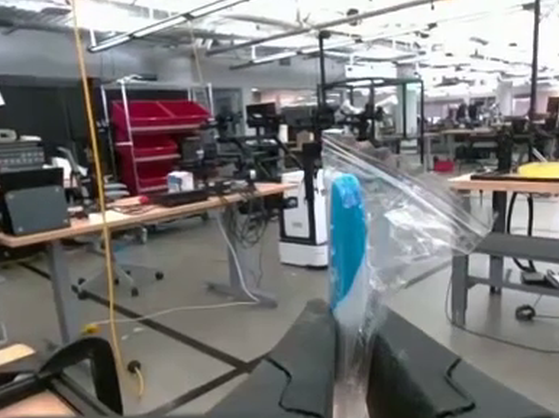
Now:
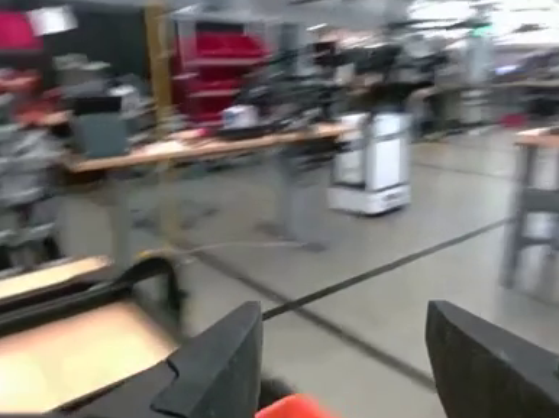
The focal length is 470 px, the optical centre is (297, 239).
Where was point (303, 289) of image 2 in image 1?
[257, 349]
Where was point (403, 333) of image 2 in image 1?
hidden
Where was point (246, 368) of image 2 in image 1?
on the gripper
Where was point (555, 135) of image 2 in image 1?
[481, 180]
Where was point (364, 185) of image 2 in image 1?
[311, 239]
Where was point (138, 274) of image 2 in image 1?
[64, 360]
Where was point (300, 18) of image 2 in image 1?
[239, 82]
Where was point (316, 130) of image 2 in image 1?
[259, 189]
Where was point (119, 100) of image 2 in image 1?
[59, 171]
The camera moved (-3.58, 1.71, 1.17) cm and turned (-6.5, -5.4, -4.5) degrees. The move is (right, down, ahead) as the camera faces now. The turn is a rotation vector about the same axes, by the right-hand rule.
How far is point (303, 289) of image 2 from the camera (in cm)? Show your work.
In image 1: (257, 349)
Lens distortion: small
Without the rotation = (257, 349) rotated by (6.5, 5.4, 4.5) degrees = (296, 292)
Parallax in x = 296 - 303 = -7 px, too small to triangulate
Depth by eye ≈ 257.6 cm
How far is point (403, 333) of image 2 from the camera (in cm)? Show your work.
In image 1: hidden, so can't triangulate
Depth by eye ≈ 214.1 cm
